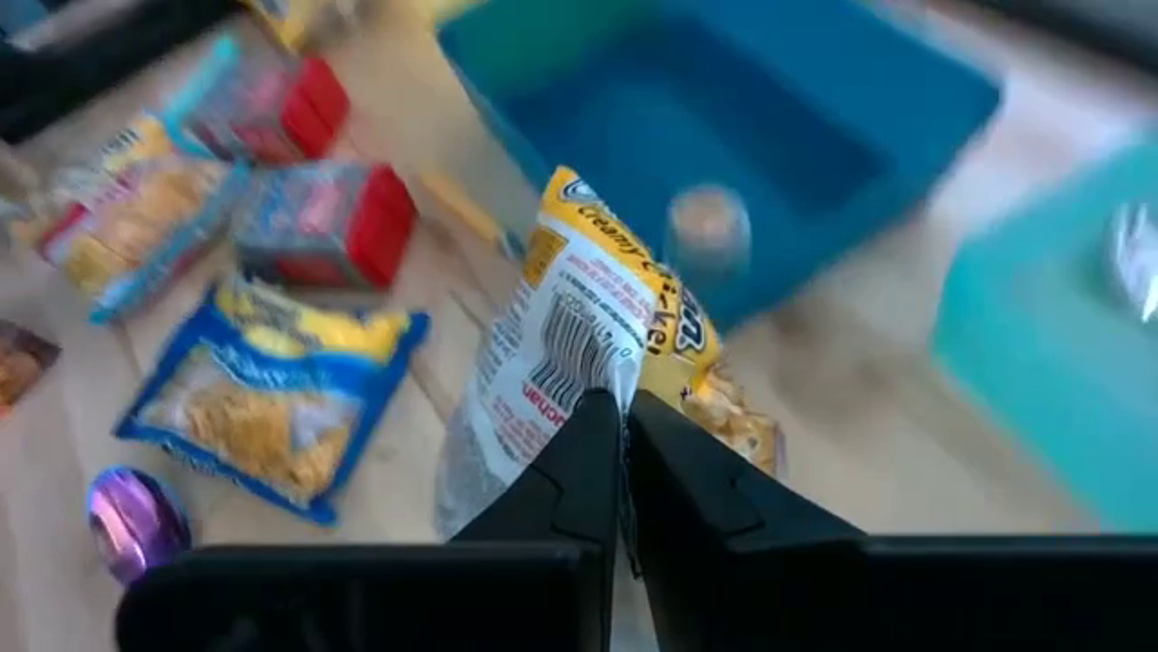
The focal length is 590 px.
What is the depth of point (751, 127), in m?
0.356
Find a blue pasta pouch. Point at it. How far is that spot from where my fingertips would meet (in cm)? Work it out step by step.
Where the fingertips would meet: at (634, 424), depth ≈ 10.9 cm
Blue pasta pouch: at (272, 386), depth ≈ 28.9 cm
Forward = object depth − fingertip depth = 28.9 − 10.9 = 18.0 cm
Right of the fingertips ≈ -16.0 cm
Down from the fingertips ≈ 1.3 cm
Straight-line distance = √(forward² + right² + down²) = √(18.0² + (-16.0)² + 1.3²) = 24.1 cm
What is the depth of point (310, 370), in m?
0.287
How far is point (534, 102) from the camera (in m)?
0.403
